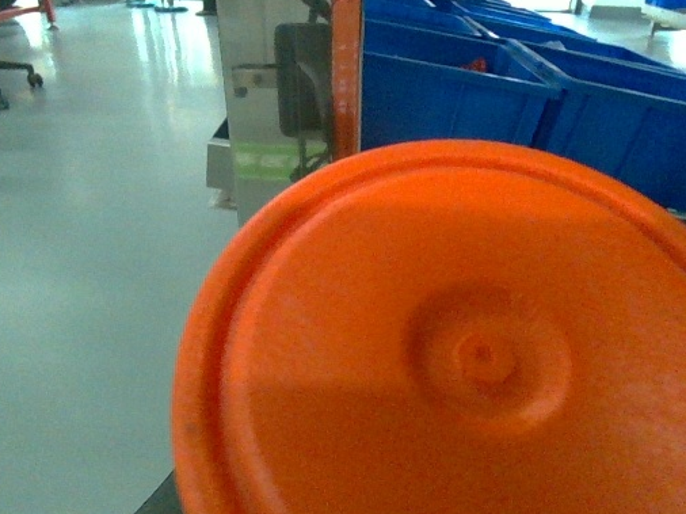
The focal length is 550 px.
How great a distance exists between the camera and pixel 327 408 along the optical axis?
7.2 centimetres

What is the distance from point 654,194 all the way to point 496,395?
38.11 inches

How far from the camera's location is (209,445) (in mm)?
69

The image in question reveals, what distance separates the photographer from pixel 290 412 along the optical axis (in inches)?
2.81

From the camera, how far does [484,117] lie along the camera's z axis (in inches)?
32.09

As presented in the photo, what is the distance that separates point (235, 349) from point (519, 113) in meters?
0.816

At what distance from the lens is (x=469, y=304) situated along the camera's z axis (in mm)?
78

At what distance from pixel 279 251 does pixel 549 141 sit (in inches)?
33.39

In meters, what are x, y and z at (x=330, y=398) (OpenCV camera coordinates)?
(-0.002, 0.019, 0.072)

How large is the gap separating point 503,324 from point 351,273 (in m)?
0.023

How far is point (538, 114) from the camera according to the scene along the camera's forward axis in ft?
2.661

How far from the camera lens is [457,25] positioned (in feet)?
4.485

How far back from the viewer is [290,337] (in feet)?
0.250

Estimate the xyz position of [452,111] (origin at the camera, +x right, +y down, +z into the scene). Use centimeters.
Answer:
(16.2, -21.6, 81.2)

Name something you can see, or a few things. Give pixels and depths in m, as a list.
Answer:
- capacitor (484, 368): 0.074 m
